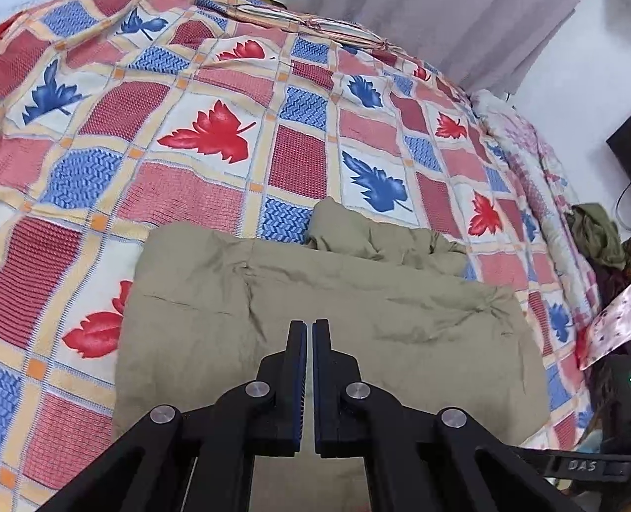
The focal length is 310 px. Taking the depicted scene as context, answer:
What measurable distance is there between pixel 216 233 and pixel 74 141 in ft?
0.845

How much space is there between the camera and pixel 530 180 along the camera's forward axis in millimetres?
811

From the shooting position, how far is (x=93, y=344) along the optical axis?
0.218m

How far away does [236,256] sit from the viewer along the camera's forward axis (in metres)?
0.299

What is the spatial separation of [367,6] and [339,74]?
1.581ft

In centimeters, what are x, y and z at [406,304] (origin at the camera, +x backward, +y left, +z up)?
(-30.8, -9.5, -5.1)

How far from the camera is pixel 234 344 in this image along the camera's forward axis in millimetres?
226

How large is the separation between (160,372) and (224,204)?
224 millimetres

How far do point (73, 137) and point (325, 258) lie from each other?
37.4 cm

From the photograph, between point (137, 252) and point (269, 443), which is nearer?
point (269, 443)

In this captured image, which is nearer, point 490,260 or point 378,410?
point 378,410

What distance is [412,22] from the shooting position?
82.3 cm

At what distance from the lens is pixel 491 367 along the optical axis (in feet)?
1.053

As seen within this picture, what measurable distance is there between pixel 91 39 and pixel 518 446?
976mm

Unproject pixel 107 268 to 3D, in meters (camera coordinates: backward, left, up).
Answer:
(-0.258, 0.210, -0.013)

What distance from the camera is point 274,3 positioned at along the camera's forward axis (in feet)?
2.664

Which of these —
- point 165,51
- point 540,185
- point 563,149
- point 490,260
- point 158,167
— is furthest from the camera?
point 563,149

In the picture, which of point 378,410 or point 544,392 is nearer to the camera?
point 378,410

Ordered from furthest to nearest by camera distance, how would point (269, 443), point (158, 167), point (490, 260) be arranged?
point (490, 260), point (158, 167), point (269, 443)

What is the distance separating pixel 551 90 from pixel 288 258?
1.417 meters

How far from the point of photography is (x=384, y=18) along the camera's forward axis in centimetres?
81.0

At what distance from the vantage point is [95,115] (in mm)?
321

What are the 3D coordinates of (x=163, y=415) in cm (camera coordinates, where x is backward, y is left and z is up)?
(-6.3, 3.8, -4.1)
